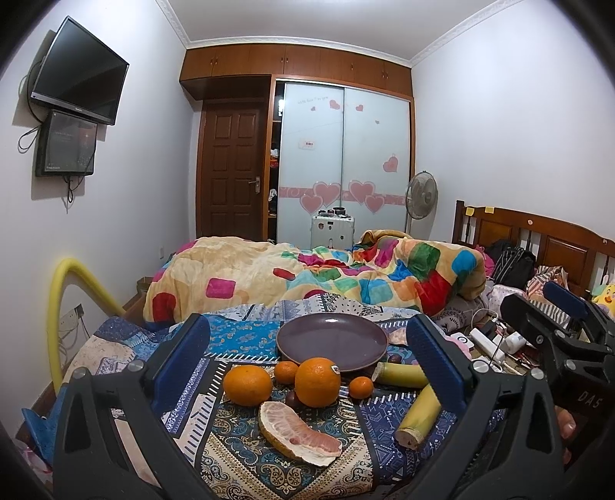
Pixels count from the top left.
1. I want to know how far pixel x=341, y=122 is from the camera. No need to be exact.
~213 cm.
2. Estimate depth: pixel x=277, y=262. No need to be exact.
~95 cm.
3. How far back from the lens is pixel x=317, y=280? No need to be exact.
~84 cm.
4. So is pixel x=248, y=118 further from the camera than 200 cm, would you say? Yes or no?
Yes.
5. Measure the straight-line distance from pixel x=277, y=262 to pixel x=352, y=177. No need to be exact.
~161 cm.
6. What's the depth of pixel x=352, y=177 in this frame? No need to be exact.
~226 cm.
